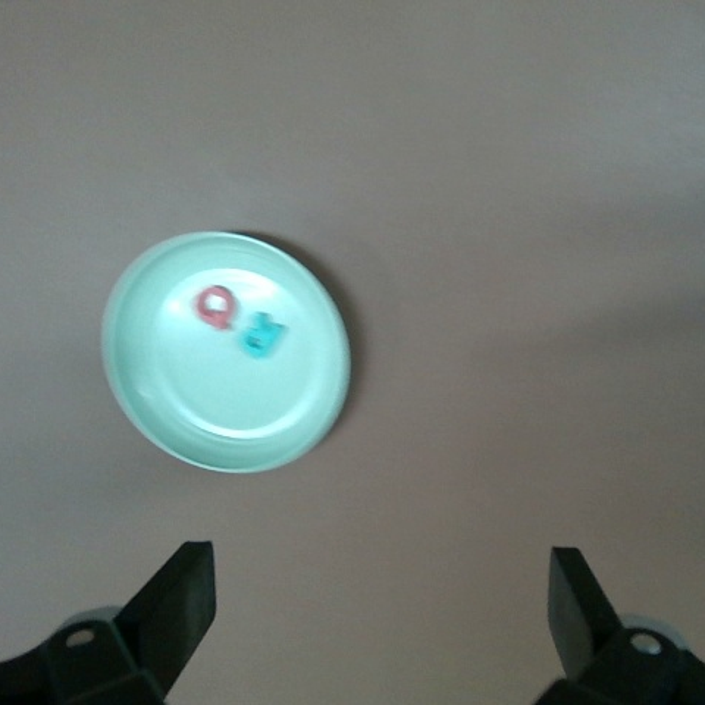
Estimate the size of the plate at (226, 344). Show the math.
True size ≈ 20.3 cm
Edges: (103, 352), (348, 352)
Size in pixels = 348 − 103 = 245 px
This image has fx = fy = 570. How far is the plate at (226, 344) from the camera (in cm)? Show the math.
Depth = focal length × true size / size in pixels = 570 × 20.3 / 245 = 47.2 cm
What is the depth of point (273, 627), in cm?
54.4
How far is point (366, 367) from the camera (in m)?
0.481
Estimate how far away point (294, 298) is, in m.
0.463
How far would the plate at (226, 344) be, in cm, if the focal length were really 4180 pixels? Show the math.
Depth = focal length × true size / size in pixels = 4180 × 20.3 / 245 = 346.3 cm
